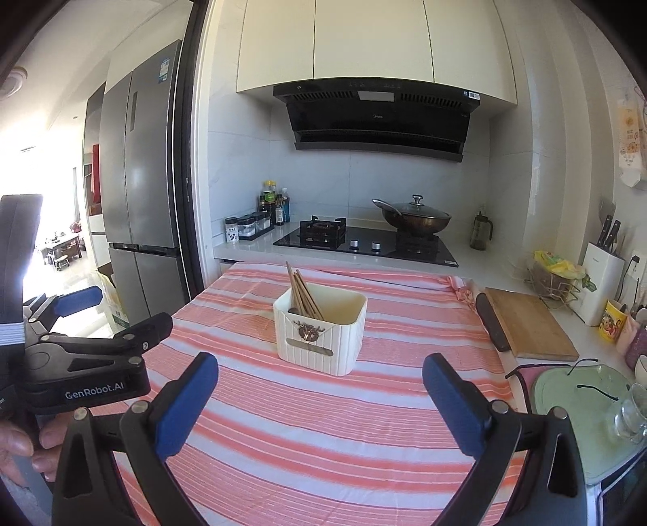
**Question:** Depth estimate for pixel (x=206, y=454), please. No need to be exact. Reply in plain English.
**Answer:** The range from the camera to pixel (x=206, y=454) is 11in.

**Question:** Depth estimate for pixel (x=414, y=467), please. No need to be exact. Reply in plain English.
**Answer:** The range from the camera to pixel (x=414, y=467) is 11in.

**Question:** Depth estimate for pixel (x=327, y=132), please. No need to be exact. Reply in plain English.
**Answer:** The range from the camera to pixel (x=327, y=132) is 44in.

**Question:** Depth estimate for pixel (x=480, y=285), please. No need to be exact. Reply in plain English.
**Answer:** The range from the camera to pixel (x=480, y=285) is 27in.

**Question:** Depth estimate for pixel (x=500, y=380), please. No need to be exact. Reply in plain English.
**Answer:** The range from the camera to pixel (x=500, y=380) is 16in.

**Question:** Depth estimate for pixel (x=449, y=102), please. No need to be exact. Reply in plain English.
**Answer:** The range from the camera to pixel (x=449, y=102) is 29in.

